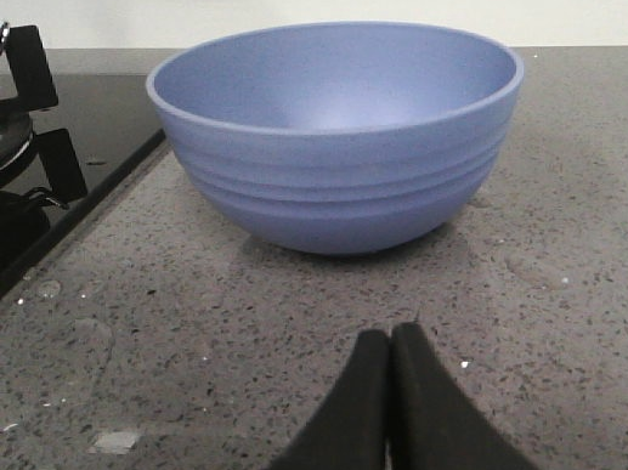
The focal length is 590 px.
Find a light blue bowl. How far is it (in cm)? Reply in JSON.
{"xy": [338, 137], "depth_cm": 18.5}
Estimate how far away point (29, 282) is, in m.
0.242
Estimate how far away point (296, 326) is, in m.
0.215
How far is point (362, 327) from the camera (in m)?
0.214
